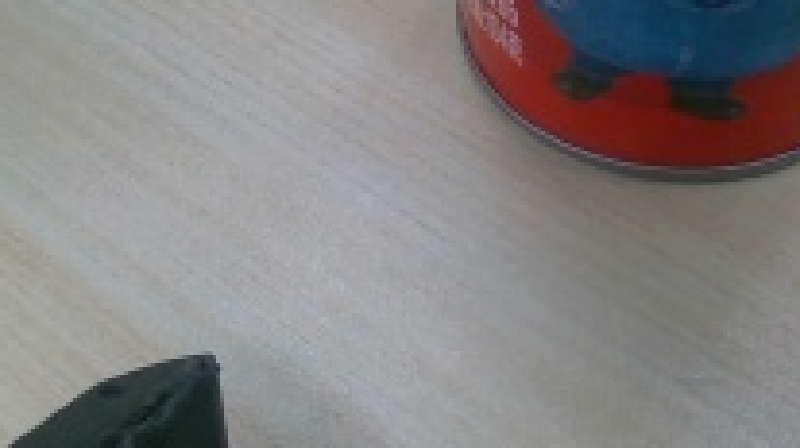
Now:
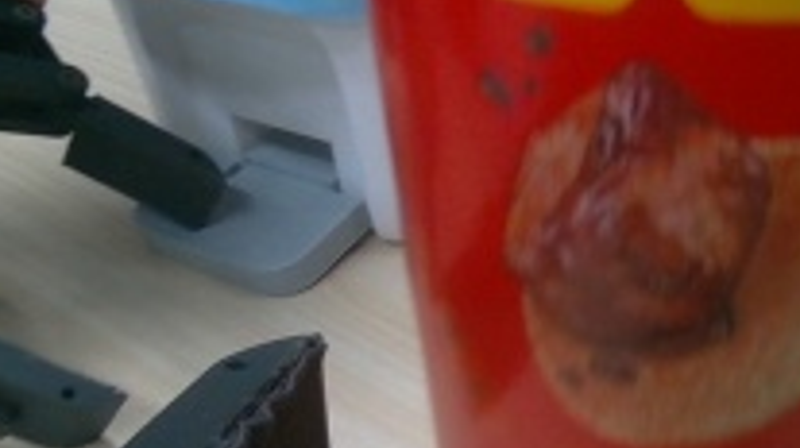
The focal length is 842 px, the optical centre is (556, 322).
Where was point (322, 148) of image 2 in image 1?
out of view
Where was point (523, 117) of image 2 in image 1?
out of view
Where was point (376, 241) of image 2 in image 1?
out of view
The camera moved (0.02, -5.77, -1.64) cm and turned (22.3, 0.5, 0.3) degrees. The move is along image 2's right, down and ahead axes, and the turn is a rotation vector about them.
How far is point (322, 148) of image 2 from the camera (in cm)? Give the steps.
In image 1: out of view, so can't triangulate
Estimated depth ≈ 26.8 cm
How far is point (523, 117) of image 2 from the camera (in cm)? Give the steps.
In image 1: out of view, so can't triangulate
Estimated depth ≈ 5.6 cm
